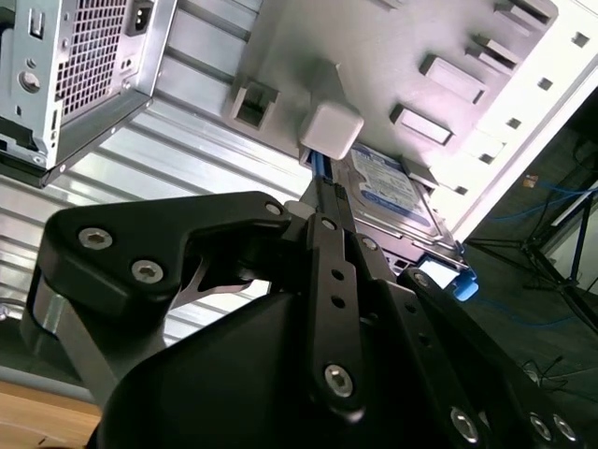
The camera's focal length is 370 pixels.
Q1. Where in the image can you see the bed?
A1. I can't see the bed here.

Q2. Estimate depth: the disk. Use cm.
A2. 29.1 cm

